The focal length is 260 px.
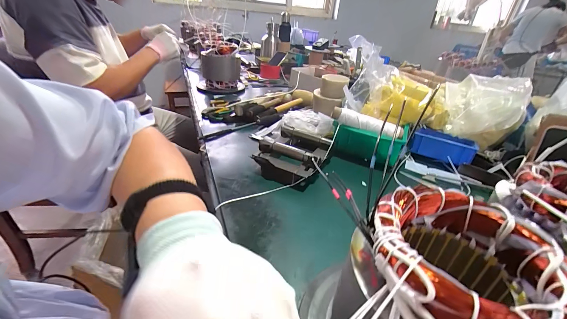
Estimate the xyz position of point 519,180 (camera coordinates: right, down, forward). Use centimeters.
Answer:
(28.8, 2.6, 31.2)

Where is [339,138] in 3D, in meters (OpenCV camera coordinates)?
(0.140, -0.052, 0.639)

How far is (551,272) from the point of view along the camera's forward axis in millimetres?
166

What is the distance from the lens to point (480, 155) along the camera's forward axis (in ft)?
2.14

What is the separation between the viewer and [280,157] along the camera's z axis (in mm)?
558

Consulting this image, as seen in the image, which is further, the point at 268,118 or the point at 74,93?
the point at 268,118

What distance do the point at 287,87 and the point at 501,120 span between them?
833mm

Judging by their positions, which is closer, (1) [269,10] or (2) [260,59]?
(2) [260,59]

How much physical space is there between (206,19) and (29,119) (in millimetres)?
2099

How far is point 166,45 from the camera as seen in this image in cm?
90.5

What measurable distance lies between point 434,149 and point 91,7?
3.575 ft

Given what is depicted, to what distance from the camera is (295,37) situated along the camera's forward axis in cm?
168.6

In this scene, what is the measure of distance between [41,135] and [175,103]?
2.19 meters

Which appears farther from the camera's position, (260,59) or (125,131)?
(260,59)

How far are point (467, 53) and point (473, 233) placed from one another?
2114 millimetres

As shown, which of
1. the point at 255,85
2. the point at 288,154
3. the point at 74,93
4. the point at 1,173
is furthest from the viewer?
the point at 255,85

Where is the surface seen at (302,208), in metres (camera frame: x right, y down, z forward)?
(0.036, 0.092, 0.476)

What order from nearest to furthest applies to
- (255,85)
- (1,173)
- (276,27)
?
(1,173), (255,85), (276,27)

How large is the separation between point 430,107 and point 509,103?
0.17 metres

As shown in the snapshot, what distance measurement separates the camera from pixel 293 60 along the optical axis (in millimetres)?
1489

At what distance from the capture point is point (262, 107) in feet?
2.71

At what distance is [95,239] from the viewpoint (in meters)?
0.74

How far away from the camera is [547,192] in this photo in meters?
0.28
